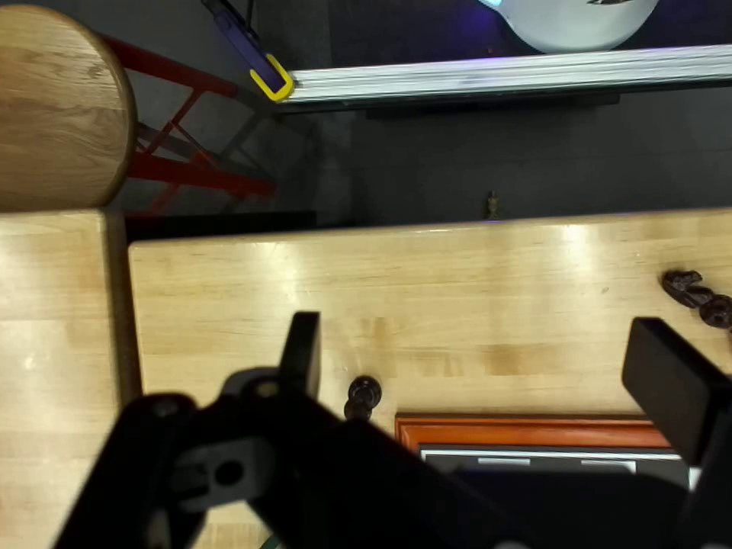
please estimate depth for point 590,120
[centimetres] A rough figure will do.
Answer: Roughly 149 cm.
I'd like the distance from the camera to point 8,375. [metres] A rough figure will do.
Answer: Roughly 0.53 m.
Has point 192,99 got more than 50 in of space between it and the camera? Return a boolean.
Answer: True
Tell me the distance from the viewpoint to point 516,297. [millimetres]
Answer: Roughly 452 mm.
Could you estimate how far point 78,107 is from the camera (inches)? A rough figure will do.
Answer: Roughly 36 in.
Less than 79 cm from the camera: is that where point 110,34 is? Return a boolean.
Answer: False
